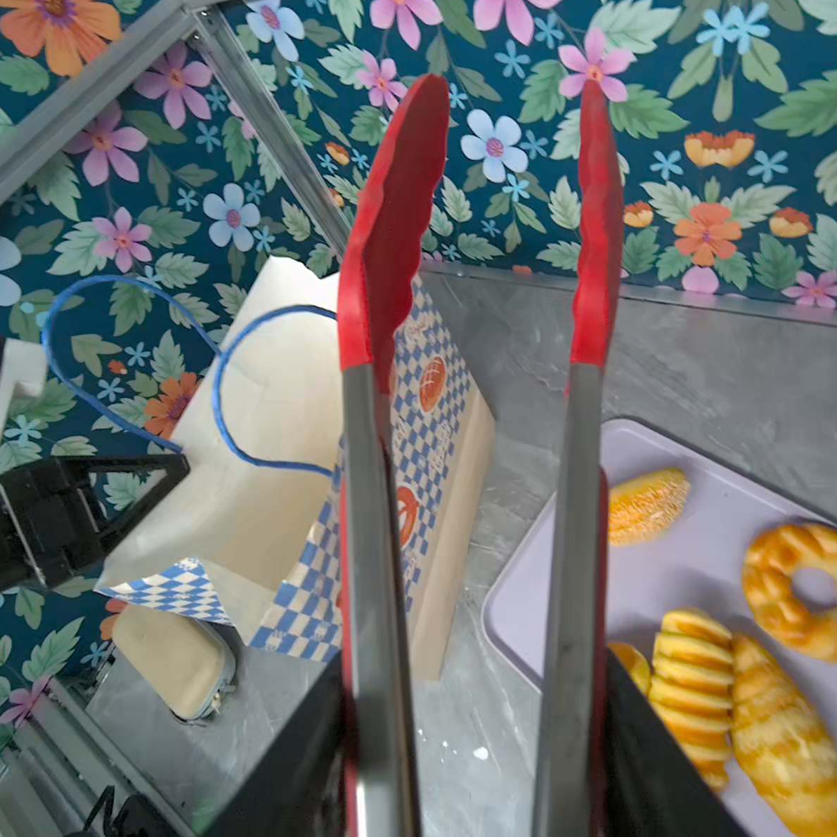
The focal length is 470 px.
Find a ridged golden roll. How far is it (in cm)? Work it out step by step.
Position in the image: (788, 756)
Opposite edges: (745, 772), (820, 719)
Size in the image = sqrt((820 - 745)^2 + (772 - 719)^2) = 92 px
Real size: about 6.5 cm
Depth = focal length * real size / size in the image = 470 * 6.5 / 92 = 33.2 cm
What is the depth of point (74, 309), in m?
0.563
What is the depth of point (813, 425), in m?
0.481
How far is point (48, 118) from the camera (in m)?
0.478
